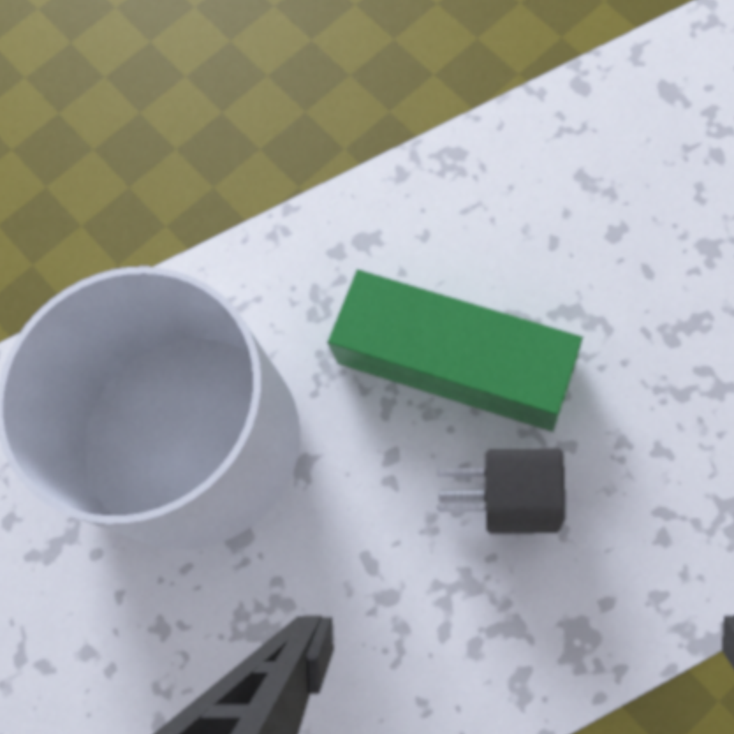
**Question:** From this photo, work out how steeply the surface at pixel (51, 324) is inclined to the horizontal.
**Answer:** 89 degrees

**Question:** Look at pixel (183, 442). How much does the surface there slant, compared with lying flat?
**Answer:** 0 degrees

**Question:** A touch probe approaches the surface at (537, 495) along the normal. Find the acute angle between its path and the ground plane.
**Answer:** 90 degrees

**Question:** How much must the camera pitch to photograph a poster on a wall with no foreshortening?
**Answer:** 68 degrees

